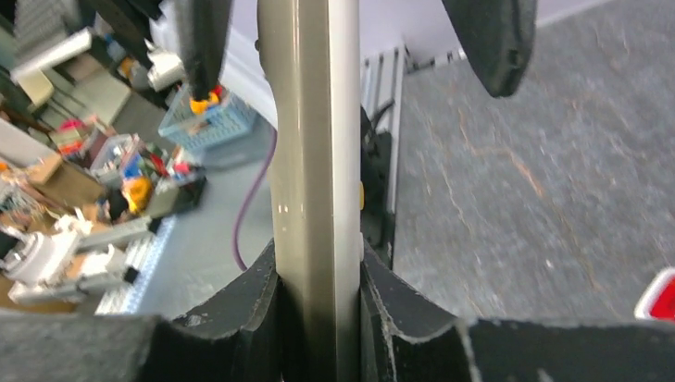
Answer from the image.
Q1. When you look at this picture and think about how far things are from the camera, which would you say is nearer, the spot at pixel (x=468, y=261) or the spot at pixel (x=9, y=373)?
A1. The spot at pixel (x=9, y=373)

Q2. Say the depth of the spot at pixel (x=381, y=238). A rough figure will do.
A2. 492 millimetres

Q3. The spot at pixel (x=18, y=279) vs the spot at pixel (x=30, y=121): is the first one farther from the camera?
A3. No

